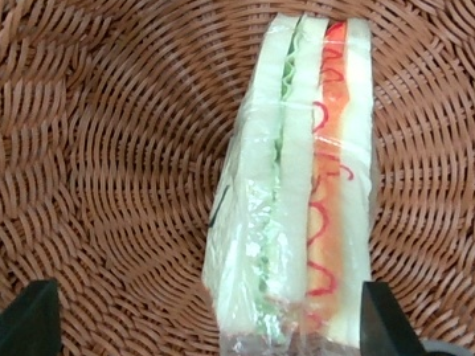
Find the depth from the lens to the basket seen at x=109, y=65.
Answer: The camera is 26.8 cm from the basket.
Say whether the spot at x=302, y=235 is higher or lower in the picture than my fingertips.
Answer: The spot at x=302, y=235 is higher in the picture.
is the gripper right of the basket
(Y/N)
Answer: Y
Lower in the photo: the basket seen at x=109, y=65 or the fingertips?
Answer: In the photo, the fingertips appear lower than the basket seen at x=109, y=65.
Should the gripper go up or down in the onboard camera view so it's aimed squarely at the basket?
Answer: Camera frame says up.
